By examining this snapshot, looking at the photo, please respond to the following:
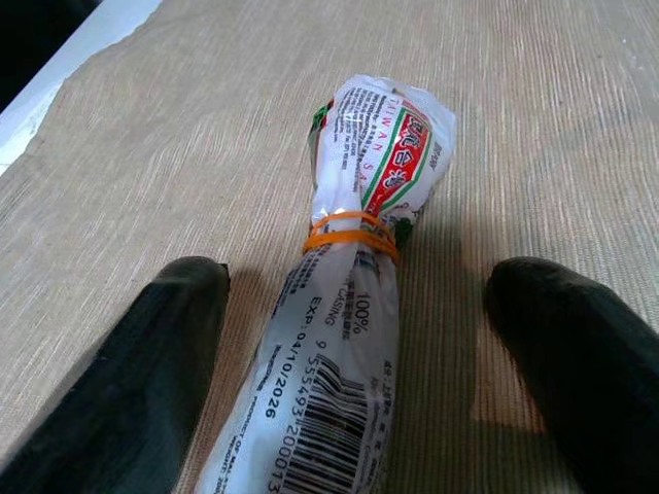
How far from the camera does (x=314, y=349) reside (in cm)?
7.9

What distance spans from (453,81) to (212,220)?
0.350 ft

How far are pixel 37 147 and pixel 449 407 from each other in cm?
22.0

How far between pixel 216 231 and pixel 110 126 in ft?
0.35

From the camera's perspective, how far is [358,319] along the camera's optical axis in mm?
85

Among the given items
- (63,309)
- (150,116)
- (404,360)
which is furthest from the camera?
(150,116)

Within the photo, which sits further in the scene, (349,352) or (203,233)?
(203,233)

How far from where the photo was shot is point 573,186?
119 millimetres

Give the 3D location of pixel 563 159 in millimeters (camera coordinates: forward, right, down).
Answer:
(126, 72, -25)

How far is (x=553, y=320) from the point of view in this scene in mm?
73

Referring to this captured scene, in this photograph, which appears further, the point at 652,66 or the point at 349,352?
the point at 652,66

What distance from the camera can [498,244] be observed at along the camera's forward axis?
113mm

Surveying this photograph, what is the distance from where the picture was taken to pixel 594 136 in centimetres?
12.9

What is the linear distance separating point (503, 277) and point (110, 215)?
0.14 m

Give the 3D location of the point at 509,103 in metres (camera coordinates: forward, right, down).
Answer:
(0.147, 0.065, -0.049)

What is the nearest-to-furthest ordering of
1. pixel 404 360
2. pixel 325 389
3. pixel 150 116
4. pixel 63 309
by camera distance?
1. pixel 325 389
2. pixel 404 360
3. pixel 63 309
4. pixel 150 116

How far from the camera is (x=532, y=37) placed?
0.552ft

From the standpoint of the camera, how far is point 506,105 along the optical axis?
0.15 m

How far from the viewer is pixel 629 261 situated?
0.334 ft

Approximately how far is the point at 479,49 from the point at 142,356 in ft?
0.56

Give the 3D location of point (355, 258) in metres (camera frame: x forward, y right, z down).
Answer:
(0.094, 0.006, 0.004)

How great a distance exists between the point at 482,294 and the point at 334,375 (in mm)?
50

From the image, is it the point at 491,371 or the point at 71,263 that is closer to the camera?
the point at 491,371
